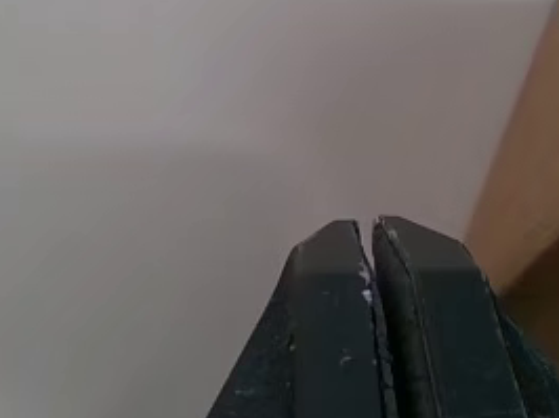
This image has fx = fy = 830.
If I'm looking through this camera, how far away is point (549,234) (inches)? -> 3.0 in
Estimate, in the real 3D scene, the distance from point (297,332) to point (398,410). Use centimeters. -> 1.0 cm
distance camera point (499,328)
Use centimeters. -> 6.9 cm
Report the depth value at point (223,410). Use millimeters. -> 68 mm
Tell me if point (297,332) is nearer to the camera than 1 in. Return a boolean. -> False
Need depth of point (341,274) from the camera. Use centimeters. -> 7.5 cm
